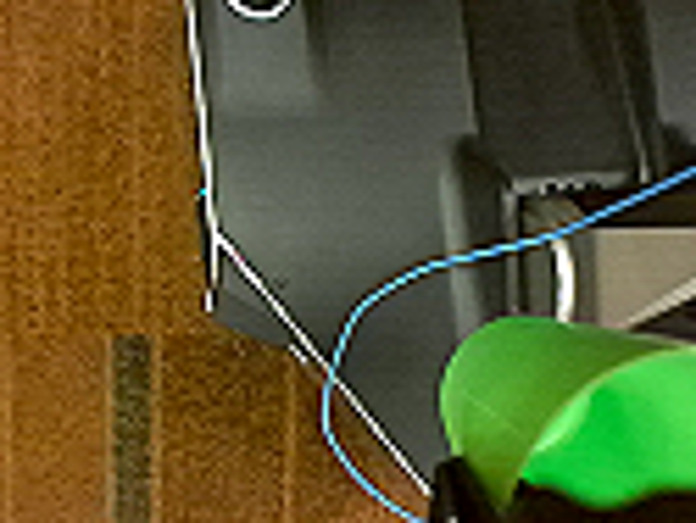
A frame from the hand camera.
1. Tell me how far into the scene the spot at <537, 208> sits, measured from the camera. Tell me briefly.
Depth: 36.2 centimeters.
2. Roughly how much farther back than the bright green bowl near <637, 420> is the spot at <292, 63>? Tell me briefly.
About 23.0 centimeters.
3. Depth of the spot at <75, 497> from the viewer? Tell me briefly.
Close to 68.4 centimeters.
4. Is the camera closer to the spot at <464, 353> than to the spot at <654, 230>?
Yes.
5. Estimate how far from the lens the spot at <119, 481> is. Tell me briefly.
I'd estimate 69.1 centimeters.
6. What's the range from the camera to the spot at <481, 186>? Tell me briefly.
About 39.1 centimeters from the camera.
